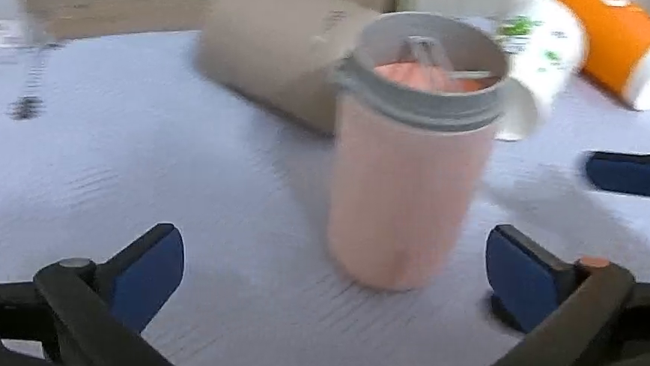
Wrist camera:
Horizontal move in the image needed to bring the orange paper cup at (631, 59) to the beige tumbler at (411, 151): left.
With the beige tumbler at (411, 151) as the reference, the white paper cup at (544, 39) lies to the right in the picture.
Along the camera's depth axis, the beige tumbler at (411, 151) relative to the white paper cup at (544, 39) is closer.
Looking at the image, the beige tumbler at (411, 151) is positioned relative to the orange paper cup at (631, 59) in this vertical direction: down.
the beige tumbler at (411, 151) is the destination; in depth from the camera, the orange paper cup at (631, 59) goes closer
